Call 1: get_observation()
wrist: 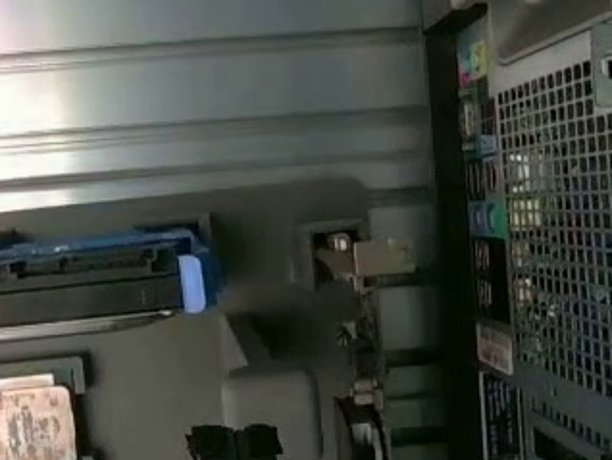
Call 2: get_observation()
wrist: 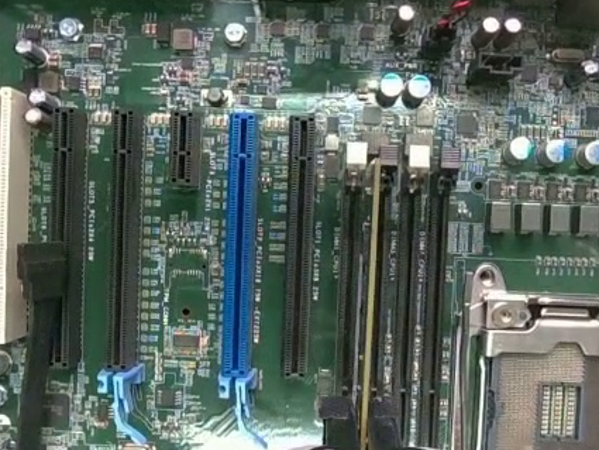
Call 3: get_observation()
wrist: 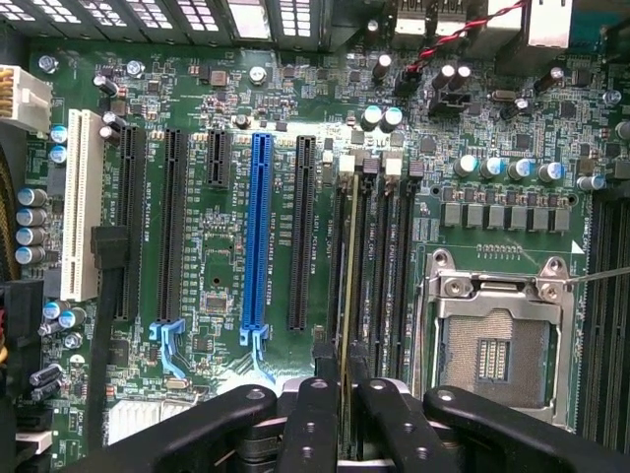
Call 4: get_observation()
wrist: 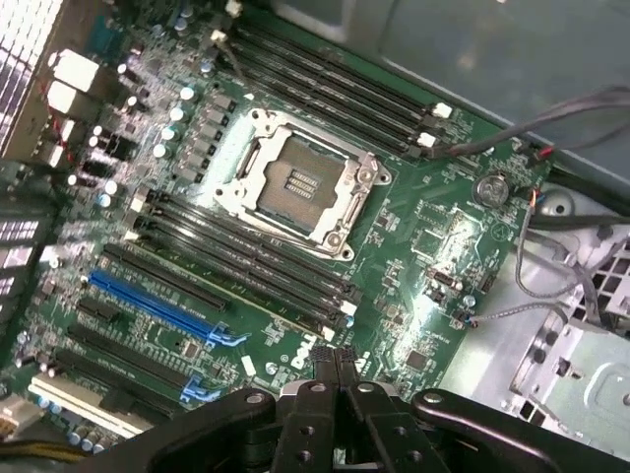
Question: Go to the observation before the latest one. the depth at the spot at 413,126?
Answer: ~7 inches

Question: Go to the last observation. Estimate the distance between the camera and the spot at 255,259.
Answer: ~10 inches

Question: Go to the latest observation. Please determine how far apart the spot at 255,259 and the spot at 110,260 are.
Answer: ~4 inches

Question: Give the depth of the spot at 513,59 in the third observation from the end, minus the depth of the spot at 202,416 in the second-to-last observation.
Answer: 4 inches

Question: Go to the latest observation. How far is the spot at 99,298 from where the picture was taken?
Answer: ~11 inches

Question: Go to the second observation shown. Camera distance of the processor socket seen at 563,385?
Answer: ~8 inches

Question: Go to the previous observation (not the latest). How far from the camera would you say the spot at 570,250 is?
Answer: ~7 inches

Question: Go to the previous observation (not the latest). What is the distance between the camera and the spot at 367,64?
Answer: ~7 inches

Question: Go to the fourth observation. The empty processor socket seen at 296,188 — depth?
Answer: ~10 inches

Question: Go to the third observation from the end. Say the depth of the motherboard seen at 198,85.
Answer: ~8 inches

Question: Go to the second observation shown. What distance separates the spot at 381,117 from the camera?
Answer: ~8 inches

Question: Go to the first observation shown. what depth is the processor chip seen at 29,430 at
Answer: ~13 inches

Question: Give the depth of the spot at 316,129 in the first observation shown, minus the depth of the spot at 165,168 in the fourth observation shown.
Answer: 5 inches

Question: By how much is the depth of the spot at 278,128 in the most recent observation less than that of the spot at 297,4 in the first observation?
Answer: 5 inches

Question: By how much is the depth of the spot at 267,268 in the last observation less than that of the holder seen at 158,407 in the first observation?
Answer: 4 inches

